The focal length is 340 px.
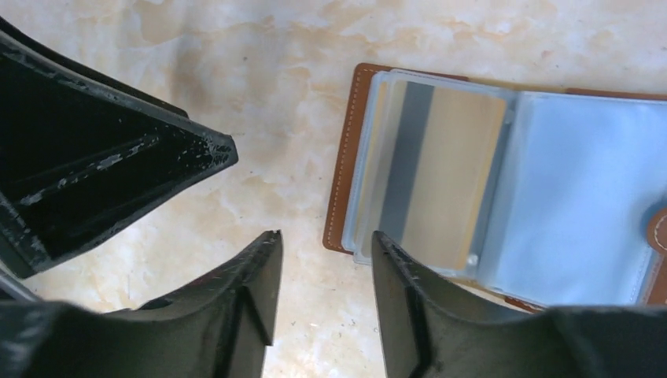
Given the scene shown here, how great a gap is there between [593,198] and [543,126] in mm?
37

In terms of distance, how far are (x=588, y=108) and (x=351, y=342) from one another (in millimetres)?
171

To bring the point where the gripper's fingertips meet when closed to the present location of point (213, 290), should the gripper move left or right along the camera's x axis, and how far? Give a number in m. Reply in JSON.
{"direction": "left", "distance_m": 0.025}

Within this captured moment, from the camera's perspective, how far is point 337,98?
0.621 ft

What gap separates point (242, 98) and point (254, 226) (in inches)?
3.12

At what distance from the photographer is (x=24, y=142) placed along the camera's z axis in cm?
10.7

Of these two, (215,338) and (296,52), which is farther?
(296,52)

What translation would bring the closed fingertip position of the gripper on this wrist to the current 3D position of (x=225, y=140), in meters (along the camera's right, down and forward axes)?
(-0.045, -0.043, 0.005)

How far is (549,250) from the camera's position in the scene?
148 millimetres

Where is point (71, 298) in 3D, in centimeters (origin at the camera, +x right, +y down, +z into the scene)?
(-21.1, 8.6, 27.0)

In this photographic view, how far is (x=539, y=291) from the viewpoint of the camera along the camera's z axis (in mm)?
149

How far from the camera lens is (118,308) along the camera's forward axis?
257 mm

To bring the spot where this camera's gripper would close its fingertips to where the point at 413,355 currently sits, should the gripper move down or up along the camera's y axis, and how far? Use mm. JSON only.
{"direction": "down", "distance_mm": 19}

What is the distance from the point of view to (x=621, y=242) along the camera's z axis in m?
0.14

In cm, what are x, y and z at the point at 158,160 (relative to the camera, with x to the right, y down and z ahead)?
(-7.1, -1.3, 13.8)

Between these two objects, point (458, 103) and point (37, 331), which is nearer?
point (37, 331)

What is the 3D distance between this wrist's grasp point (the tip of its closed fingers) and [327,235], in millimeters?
51

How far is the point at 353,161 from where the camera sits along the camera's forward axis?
0.616 ft

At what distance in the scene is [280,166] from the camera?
0.670 ft

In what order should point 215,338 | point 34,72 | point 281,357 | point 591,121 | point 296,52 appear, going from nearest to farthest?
point 215,338
point 34,72
point 591,121
point 296,52
point 281,357

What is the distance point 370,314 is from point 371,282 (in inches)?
0.79

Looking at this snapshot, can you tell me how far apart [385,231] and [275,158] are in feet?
0.26

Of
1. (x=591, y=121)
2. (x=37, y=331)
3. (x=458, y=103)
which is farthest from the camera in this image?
(x=458, y=103)

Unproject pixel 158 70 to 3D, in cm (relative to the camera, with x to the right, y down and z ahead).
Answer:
(-11.5, -7.9, 22.1)

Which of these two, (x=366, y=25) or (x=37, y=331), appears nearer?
(x=37, y=331)

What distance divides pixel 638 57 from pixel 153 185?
0.711 ft

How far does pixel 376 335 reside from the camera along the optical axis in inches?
7.88
